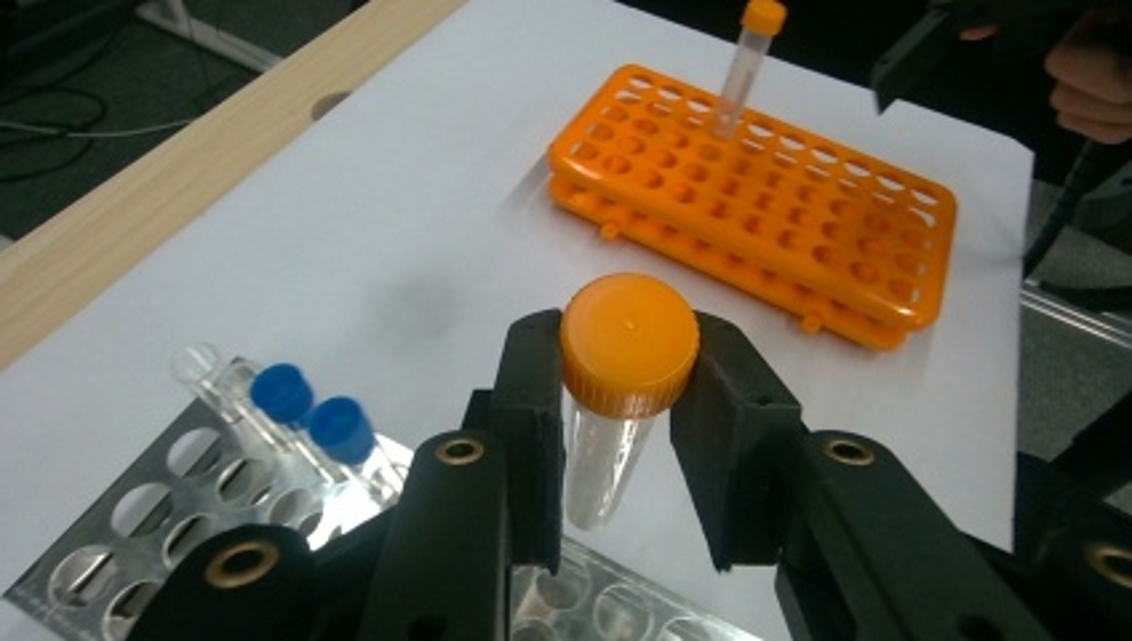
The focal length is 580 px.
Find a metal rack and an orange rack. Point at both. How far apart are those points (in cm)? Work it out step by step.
Metal rack: pixel (118, 535), depth ≈ 19.4 cm
Orange rack: pixel (754, 188), depth ≈ 35.5 cm
Difference in the image plane ≈ 30.9 cm
Depth difference = 35.5 - 19.4 = 16.1 cm
Straight-line distance = sqrt(difference in the image plane^2 + depth difference^2) = sqrt(30.9^2 + 16.1^2) = 34.8 cm
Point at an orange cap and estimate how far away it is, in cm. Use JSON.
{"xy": [628, 345], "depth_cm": 9.2}
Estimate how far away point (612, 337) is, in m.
0.092
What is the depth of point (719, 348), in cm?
9.1
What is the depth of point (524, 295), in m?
0.354
